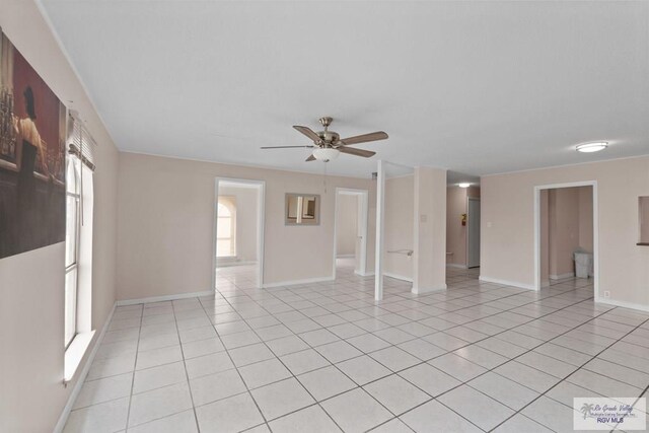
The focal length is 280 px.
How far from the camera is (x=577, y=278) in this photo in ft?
22.5

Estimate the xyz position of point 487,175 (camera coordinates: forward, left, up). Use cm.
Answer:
(639, -368, 92)

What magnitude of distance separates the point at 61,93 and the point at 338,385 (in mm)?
2874

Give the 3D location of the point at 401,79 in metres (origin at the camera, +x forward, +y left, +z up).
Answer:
(2.10, -0.57, 1.01)

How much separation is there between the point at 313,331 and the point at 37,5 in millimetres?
3479

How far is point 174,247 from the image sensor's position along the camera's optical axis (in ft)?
15.8

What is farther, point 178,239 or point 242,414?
point 178,239

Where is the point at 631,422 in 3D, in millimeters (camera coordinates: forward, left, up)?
(1952, -2116, -1420)

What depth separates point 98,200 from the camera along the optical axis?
9.85 ft

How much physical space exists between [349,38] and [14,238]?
189cm

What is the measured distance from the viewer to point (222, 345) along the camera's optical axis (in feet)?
10.1

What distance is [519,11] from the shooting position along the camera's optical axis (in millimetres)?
1422

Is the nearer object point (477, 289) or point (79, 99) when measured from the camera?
point (79, 99)

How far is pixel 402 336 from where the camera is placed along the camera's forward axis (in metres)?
3.37

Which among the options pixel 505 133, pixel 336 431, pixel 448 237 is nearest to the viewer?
pixel 336 431

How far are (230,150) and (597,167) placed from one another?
609 centimetres

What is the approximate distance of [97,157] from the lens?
289 cm

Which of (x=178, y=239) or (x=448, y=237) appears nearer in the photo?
(x=178, y=239)

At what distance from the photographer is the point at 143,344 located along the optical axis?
3.09m

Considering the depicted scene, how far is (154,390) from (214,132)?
2700mm

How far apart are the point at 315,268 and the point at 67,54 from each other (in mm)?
5183

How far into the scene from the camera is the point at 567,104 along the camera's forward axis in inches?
98.8

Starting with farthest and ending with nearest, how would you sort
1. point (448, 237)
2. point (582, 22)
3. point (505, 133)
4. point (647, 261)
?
1. point (448, 237)
2. point (647, 261)
3. point (505, 133)
4. point (582, 22)
